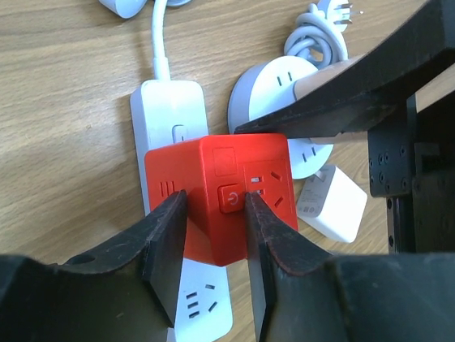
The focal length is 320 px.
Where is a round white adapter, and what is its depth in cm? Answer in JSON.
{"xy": [263, 90], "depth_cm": 24.0}
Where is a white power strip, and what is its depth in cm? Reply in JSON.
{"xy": [169, 110], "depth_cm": 19.8}
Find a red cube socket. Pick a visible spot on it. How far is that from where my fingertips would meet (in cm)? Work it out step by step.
Where the fingertips would meet: pixel (215, 198), depth ≈ 14.9 cm
Red cube socket: pixel (217, 167), depth ≈ 14.3 cm
Forward = object depth - fingertip depth = 14.3 - 14.9 = -0.6 cm
Right of the fingertips ≈ 0.1 cm
Down from the fingertips ≈ -1.4 cm
Straight-line distance = √(forward² + right² + down²) = √((-0.6)² + 0.1² + (-1.4)²) = 1.5 cm
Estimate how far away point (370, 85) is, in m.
0.12
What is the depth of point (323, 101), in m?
0.14
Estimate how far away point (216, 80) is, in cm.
25.3
